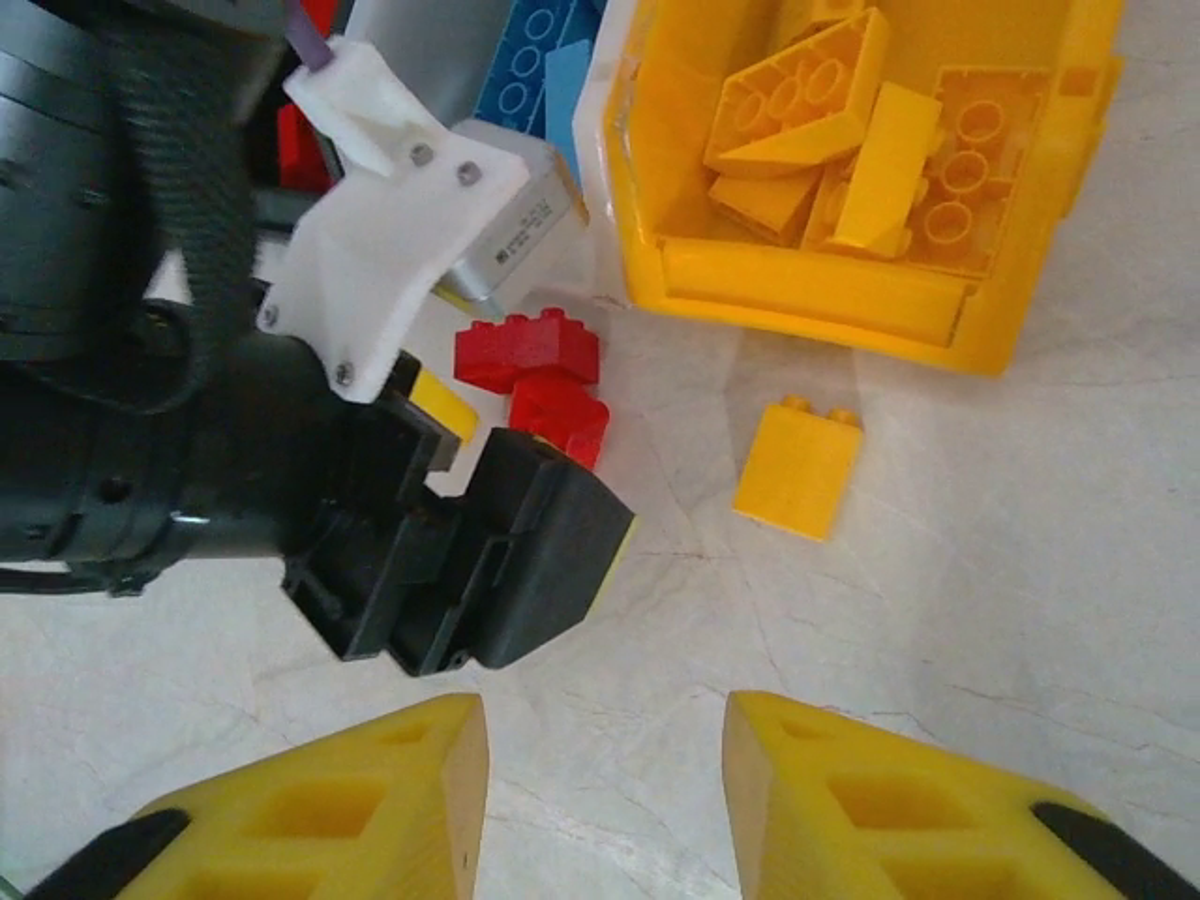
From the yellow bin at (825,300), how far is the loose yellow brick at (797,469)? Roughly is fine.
~0.05 m

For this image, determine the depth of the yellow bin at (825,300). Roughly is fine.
~0.22 m

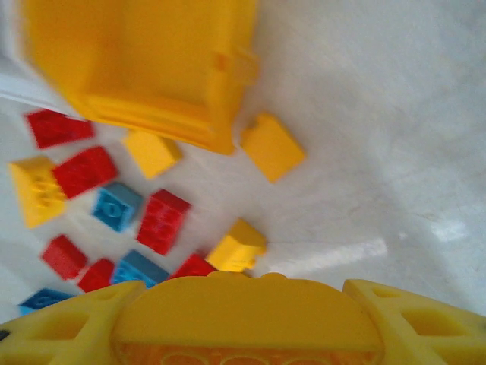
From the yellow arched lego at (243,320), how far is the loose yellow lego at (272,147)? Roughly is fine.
~0.15 m

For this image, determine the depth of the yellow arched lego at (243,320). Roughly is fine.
~0.07 m

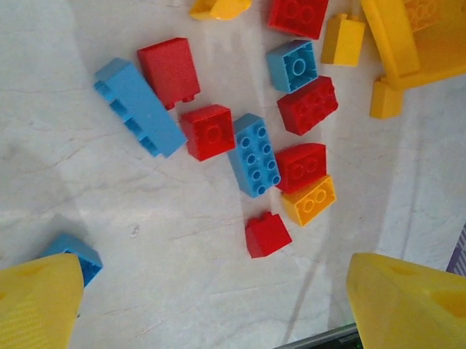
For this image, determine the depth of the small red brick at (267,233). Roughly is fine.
~0.31 m

